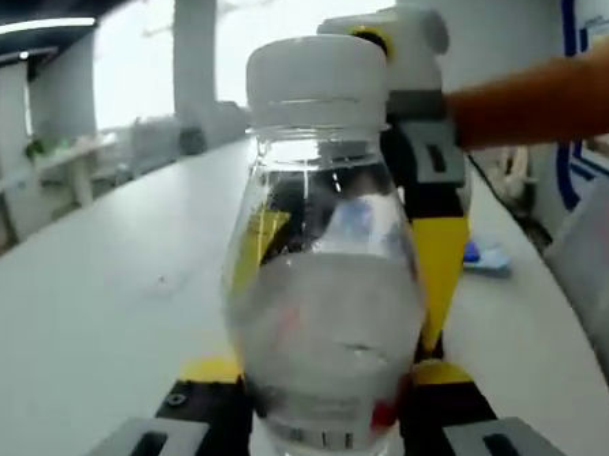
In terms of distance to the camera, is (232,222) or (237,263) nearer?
(237,263)

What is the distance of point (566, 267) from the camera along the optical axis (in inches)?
13.09

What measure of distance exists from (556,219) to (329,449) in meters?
2.776

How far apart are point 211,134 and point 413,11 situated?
4.815ft

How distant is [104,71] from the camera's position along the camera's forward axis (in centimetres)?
295.8

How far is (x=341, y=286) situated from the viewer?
0.064m

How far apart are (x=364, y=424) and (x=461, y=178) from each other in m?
0.104

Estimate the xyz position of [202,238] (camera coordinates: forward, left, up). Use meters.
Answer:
(0.500, 0.184, -0.019)

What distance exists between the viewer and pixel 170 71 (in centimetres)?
271.8

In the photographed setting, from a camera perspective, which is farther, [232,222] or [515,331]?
[232,222]

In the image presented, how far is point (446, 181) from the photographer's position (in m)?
0.113

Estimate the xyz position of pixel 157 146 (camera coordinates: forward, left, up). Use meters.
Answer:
(2.295, 1.329, 0.736)

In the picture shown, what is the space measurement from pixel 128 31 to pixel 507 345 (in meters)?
4.440

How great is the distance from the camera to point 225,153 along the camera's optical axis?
124.0 centimetres

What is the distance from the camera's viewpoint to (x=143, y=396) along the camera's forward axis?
0.209m

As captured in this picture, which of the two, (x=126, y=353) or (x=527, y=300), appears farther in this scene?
(x=527, y=300)

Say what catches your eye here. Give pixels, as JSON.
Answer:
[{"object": "clear water bottle", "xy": [323, 324]}]

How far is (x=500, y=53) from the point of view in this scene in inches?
64.85
